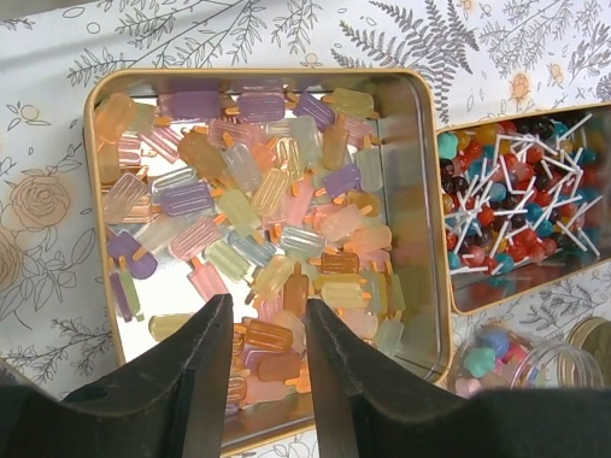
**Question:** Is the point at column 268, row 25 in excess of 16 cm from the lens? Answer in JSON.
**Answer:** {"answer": true}

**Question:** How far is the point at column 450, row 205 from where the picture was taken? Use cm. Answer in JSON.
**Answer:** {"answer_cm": 32.6}

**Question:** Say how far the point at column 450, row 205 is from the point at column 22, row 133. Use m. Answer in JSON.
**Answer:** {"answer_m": 0.259}

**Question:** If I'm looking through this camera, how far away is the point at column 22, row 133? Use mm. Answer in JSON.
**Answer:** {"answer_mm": 225}

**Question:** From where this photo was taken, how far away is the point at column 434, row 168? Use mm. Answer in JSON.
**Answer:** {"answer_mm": 276}

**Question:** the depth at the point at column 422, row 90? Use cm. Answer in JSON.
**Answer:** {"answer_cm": 27.1}

